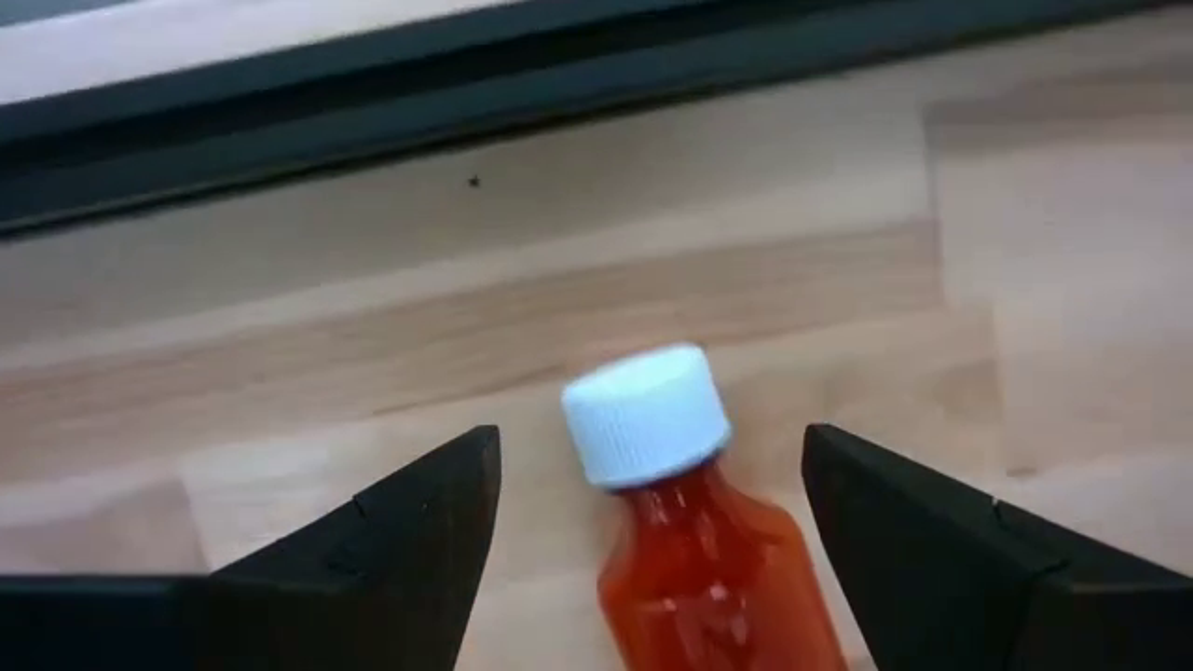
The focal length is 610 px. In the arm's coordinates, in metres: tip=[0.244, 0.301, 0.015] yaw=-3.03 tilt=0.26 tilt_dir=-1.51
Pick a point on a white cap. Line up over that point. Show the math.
White cap: at (647, 418)
Going straight down, the gripper lands at: (653, 437)
Offset right in the image ≈ -0.002 m
Offset up in the image ≈ 0.003 m
Image right, in the arm's axes = (cos(yaw), sin(yaw)) = (cos(-3.03), sin(-3.03)) = (-0.994, -0.111)
Image up, in the arm's axes = (-sin(yaw), cos(yaw)) = (0.111, -0.994)
Move = offset right × image right + offset up × image up = -0.002 × (-0.994, -0.111) + 0.003 × (0.111, -0.994) = (0.002, -0.003) m
Target = tip + move = (0.244, 0.301) + (0.002, -0.003) = (0.246, 0.298) m
Distance to move = √(0.002² + (-0.003)²) = 0.004 m
Lined up before the move (within 0.02 m)? 0.004 < 0.02, so yes
